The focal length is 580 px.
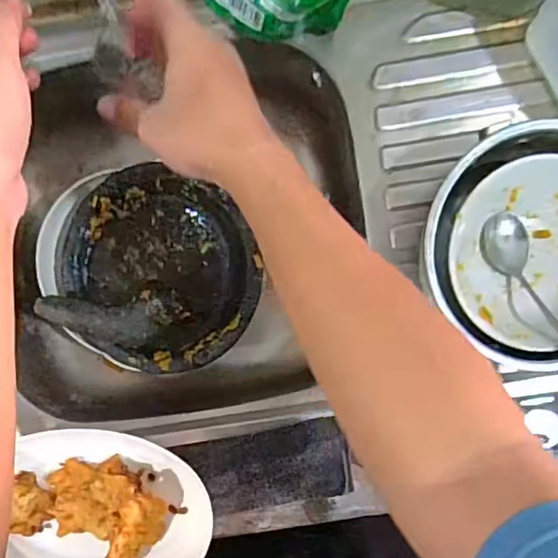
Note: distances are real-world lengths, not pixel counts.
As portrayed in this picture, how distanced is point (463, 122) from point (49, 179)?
0.440 m

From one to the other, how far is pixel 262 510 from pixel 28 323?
33.6cm

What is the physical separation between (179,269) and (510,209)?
314mm

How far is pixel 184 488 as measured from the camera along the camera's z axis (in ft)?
1.669

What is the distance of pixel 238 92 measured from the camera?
1.231 ft

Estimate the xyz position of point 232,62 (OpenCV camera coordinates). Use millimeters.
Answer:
(-30, -122, 386)

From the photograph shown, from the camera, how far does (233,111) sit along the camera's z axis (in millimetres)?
370

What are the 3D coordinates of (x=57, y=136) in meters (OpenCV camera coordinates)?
(-0.246, -0.146, 0.680)

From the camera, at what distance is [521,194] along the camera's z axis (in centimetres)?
55.1

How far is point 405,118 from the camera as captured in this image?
588mm

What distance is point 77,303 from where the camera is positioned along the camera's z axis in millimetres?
563

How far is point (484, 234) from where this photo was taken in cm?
54.6

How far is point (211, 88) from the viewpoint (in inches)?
14.78

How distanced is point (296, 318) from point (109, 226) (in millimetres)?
312

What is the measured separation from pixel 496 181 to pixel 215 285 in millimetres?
271

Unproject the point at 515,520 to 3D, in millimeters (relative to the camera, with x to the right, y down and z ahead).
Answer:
(108, 112, 255)

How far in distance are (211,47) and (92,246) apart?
279 millimetres

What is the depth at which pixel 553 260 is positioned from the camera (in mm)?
551
